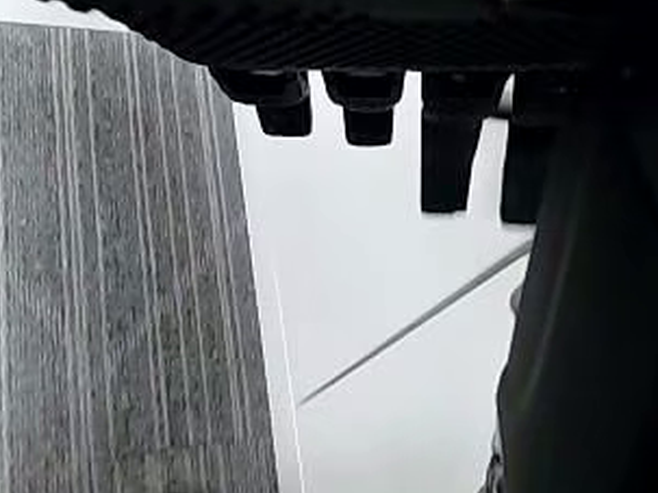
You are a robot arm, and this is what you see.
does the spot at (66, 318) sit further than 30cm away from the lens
yes
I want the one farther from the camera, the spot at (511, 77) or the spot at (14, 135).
the spot at (14, 135)
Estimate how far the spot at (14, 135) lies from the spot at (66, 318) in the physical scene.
17.9cm
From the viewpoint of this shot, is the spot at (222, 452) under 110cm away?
yes
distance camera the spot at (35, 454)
54.6cm
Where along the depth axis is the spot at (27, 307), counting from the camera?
58.3cm
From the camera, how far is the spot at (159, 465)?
56.5cm
